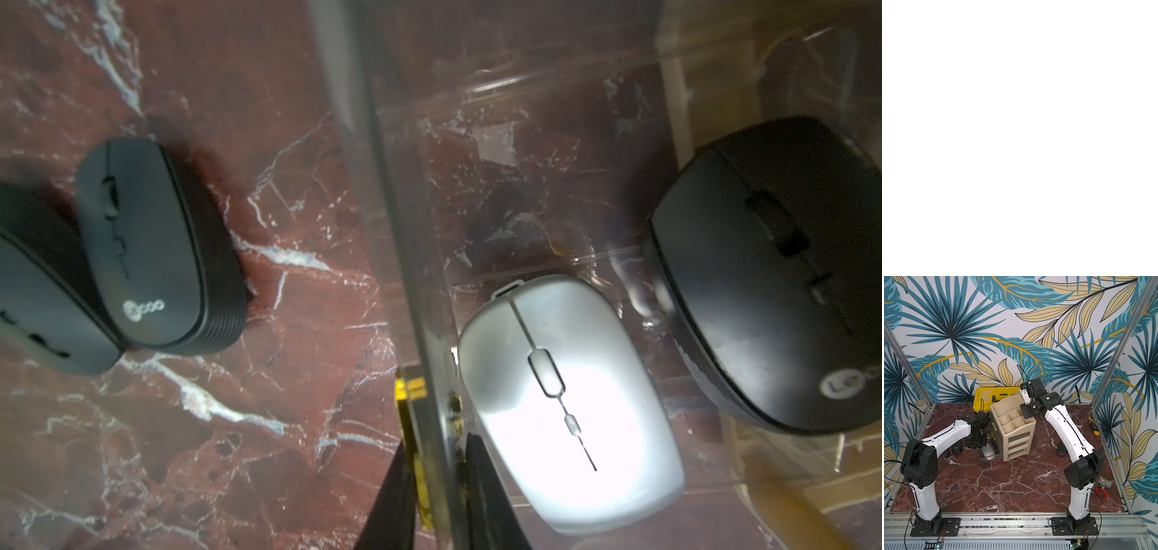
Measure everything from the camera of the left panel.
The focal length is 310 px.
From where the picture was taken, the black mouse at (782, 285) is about 9.3 centimeters away.
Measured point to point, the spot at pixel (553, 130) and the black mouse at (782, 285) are 8.8 centimeters apart.
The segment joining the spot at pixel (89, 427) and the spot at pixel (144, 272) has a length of 16.0 centimeters.
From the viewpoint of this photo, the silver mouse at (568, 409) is 10.4 centimeters away.
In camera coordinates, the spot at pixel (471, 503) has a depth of 6.6 centimeters.
